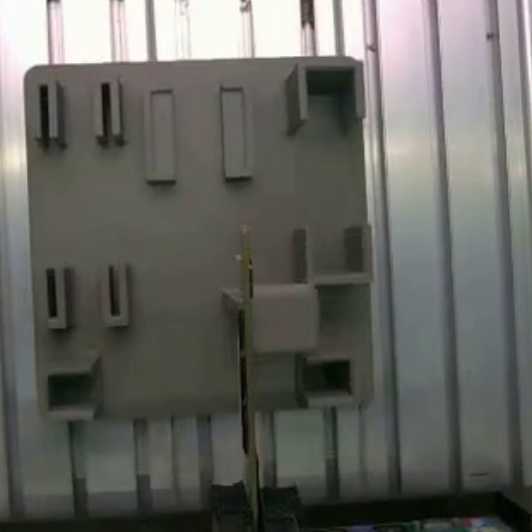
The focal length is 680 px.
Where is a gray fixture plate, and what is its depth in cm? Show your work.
Location: (156, 158)
Opposite edges: (194, 62), (207, 411)
Apparent size = √((207 - 194)² + (411 - 62)²) = 349 px
True size ≈ 21.5 cm
Depth = focal length · true size / apparent size = 680 · 21.5 / 349 = 41.9 cm
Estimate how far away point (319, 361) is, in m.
0.382
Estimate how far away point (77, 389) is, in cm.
39.3
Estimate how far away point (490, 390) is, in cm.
42.9
